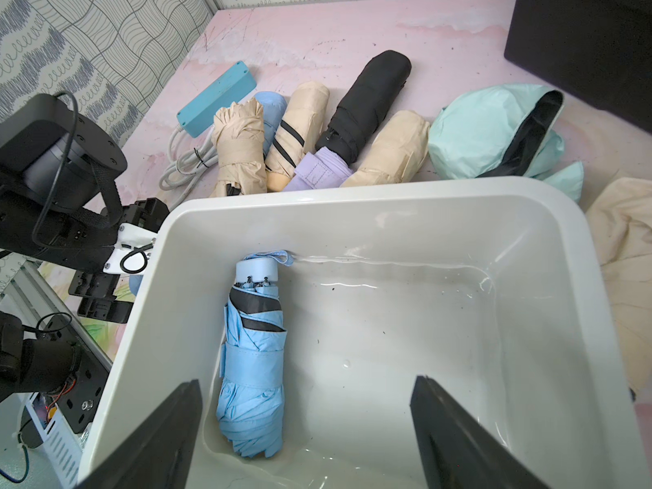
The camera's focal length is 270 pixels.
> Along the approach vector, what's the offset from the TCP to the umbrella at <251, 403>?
9.8 cm.
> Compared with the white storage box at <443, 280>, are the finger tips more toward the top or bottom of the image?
Bottom.
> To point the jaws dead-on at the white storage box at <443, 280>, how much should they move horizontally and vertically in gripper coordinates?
14.3 cm to the right / 7.4 cm down.
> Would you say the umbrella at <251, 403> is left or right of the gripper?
Left.
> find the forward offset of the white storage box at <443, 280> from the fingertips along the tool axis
17.3 cm.
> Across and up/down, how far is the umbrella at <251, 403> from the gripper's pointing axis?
4.9 cm to the left / 14.8 cm down.
